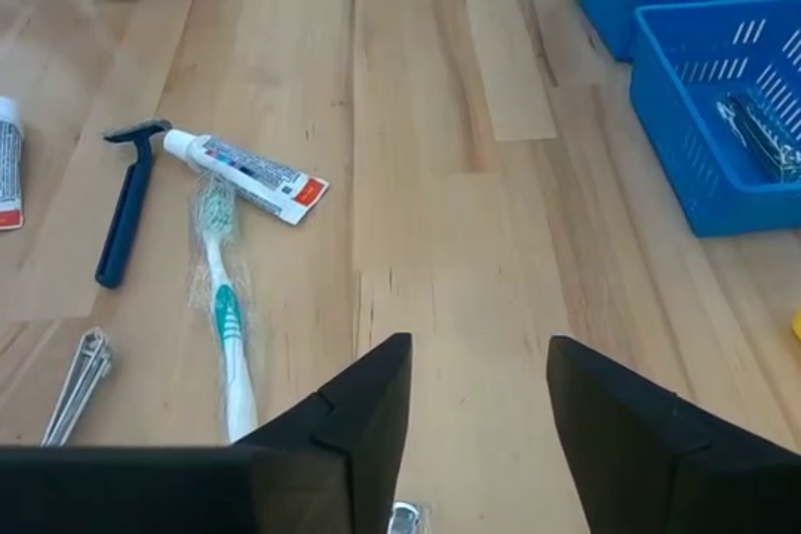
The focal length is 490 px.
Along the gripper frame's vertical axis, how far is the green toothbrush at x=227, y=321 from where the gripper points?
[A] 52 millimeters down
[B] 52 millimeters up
A
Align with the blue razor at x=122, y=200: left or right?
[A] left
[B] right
A
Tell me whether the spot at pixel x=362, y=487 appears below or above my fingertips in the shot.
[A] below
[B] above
A
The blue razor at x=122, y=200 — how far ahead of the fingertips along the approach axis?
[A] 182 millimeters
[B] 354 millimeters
A
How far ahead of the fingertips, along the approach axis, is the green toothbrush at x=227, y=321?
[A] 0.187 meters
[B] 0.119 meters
B
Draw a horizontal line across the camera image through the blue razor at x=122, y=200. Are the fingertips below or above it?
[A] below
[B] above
A
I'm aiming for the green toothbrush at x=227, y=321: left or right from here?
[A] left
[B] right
A
